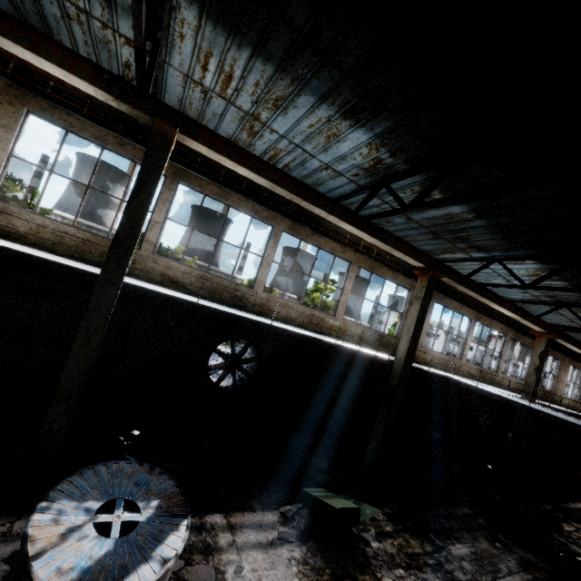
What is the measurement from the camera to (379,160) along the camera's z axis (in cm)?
845

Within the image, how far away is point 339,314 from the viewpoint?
13133mm

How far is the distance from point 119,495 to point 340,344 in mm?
7355

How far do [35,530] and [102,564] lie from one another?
95cm

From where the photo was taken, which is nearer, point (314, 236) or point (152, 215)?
point (152, 215)

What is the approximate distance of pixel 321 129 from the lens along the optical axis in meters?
7.92

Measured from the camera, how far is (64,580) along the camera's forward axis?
10.8ft

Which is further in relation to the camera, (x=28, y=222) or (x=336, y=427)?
(x=336, y=427)

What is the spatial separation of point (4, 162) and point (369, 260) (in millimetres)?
13007

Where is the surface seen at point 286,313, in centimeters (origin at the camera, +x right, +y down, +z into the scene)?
(-17, 95, 1193)

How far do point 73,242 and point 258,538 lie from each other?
9089 millimetres

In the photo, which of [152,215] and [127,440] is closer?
[127,440]

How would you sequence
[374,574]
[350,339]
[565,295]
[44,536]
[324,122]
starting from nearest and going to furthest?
[44,536] → [374,574] → [324,122] → [350,339] → [565,295]

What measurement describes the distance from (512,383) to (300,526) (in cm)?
2040

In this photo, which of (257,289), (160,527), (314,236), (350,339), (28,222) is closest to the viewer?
(160,527)

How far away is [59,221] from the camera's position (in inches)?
334

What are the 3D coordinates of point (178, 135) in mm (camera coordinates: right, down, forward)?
(-2708, -3738, 7016)

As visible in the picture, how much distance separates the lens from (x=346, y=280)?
13.2 metres

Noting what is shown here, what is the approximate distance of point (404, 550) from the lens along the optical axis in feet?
23.0

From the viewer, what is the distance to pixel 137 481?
482 centimetres

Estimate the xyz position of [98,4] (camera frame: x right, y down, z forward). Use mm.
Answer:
(-4113, -6116, 6223)

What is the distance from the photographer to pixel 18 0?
22.2 ft

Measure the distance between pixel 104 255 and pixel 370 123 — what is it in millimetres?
8494
